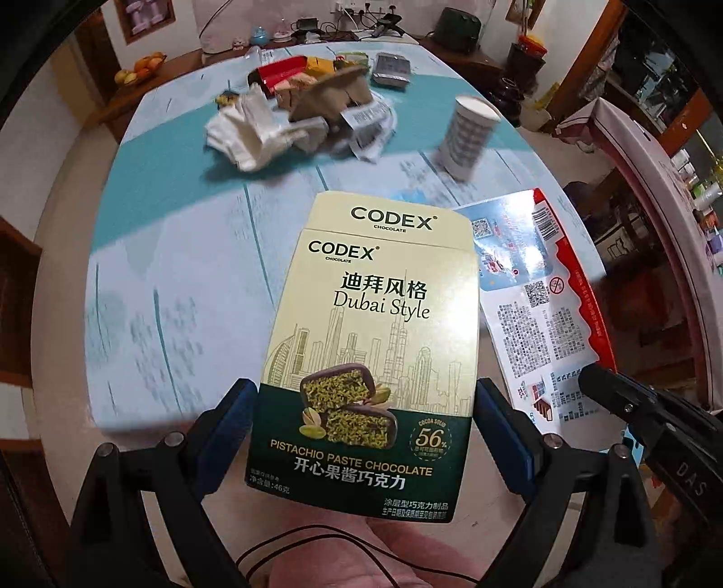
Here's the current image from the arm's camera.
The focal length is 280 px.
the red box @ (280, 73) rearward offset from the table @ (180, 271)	7 cm
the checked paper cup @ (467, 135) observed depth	23 cm
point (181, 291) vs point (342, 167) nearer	Point (181, 291)
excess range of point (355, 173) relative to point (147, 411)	9 cm
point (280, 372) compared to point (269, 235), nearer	Point (280, 372)
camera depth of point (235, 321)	21 cm
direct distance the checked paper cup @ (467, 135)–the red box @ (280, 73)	29 cm
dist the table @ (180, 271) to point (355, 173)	20 cm
